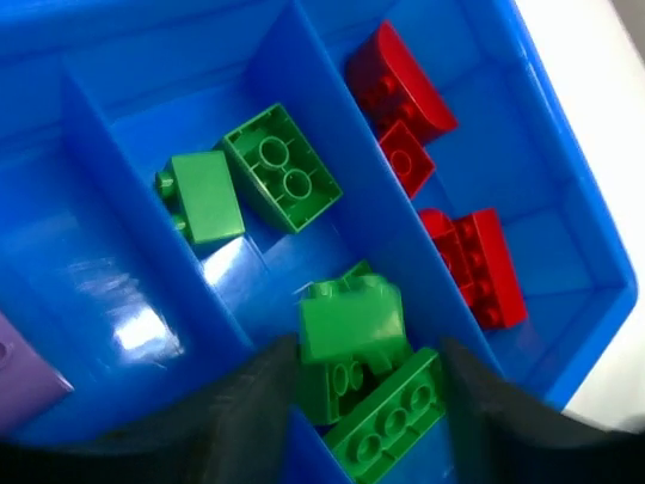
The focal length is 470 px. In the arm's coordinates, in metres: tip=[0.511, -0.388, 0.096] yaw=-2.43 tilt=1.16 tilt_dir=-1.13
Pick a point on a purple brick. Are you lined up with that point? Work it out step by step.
Purple brick: pixel (30, 385)
Going straight down, the gripper lands at: (365, 345)
Offset right in the picture: about -0.091 m
Offset up in the picture: about -0.012 m
Picture right, in the arm's axes = (cos(yaw), sin(yaw)) = (cos(-2.43), sin(-2.43)) = (-0.757, -0.653)
Picture up, in the arm's axes = (-sin(yaw), cos(yaw)) = (0.653, -0.757)
Move = offset right * picture right + offset up * picture up = -0.091 * (-0.757, -0.653) + (-0.012) * (0.653, -0.757) = (0.061, 0.069) m
New position = tip + move = (0.511, -0.388) + (0.061, 0.069) = (0.572, -0.319) m
Distance to move = sqrt(0.061^2 + 0.069^2) = 0.092 m
Lined up (within 0.02 m)? 0.092 >= 0.02, so no
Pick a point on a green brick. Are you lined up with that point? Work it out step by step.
Green brick: pixel (282, 178)
Going straight down, the gripper lands at: (365, 345)
Offset right in the picture: about -0.015 m
Offset up in the picture: about 0.072 m
Picture right, in the arm's axes = (cos(yaw), sin(yaw)) = (cos(-2.43), sin(-2.43)) = (-0.757, -0.653)
Picture up, in the arm's axes = (-sin(yaw), cos(yaw)) = (0.653, -0.757)
Move = offset right * picture right + offset up * picture up = -0.015 * (-0.757, -0.653) + 0.072 * (0.653, -0.757) = (0.058, -0.045) m
New position = tip + move = (0.511, -0.388) + (0.058, -0.045) = (0.569, -0.433) m
Distance to move = sqrt(0.058^2 + (-0.045)^2) = 0.073 m
Lined up (within 0.02 m)? 0.073 >= 0.02, so no
